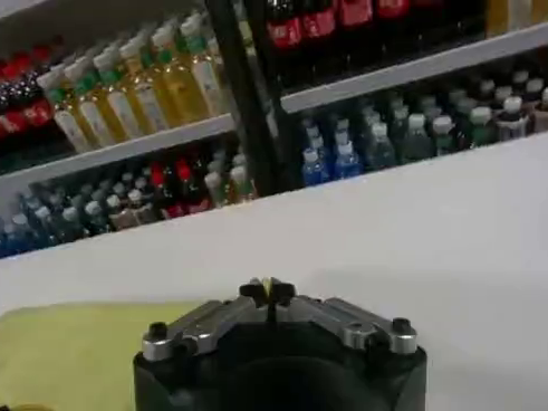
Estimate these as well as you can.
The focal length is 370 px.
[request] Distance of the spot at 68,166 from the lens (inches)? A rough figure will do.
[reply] approx. 36 inches
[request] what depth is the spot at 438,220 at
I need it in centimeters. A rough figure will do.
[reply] approx. 28 centimeters
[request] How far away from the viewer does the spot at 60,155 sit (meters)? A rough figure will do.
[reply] approx. 0.91 meters
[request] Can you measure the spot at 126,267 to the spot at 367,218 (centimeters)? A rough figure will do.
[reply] approx. 22 centimeters
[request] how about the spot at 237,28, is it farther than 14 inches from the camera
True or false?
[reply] true
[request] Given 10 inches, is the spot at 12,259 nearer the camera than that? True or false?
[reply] false
